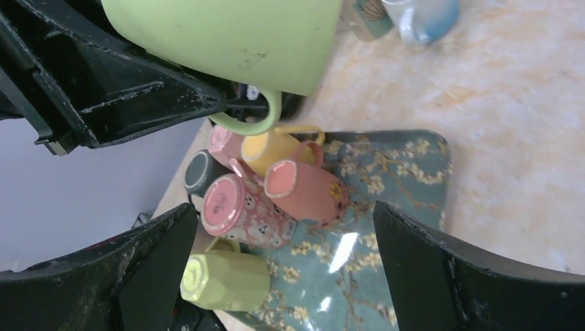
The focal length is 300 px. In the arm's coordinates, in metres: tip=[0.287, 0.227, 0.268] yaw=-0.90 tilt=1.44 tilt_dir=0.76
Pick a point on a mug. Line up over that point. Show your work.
Mug: at (228, 34)
Where the gripper would land: (425, 282)
Offset right in the picture ≈ 0.016 m, after correcting for the viewing angle (in raw pixels, the point is left of the landing spot)
Offset up in the picture ≈ 0.055 m
Picture right, in the arm's axes = (cos(yaw), sin(yaw)) = (cos(-0.90), sin(-0.90)) = (0.622, -0.783)
Picture up, in the arm's axes = (-sin(yaw), cos(yaw)) = (0.783, 0.622)
Move = offset right × picture right + offset up × picture up = 0.016 × (0.622, -0.783) + 0.055 × (0.783, 0.622) = (0.053, 0.022) m
Target = tip + move = (0.287, 0.227) + (0.053, 0.022) = (0.340, 0.249) m
Distance to move = √(0.053² + 0.022²) = 0.057 m
Already lined up (within 0.02 m)? 0.057 ≥ 0.02, so no
